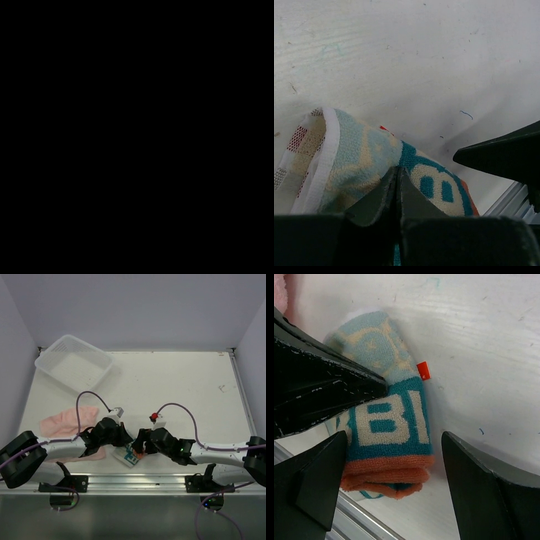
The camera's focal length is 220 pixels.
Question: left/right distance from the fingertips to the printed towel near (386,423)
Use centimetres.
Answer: 0.5 cm to the left

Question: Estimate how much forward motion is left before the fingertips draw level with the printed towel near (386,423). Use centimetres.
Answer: roughly 0.6 cm

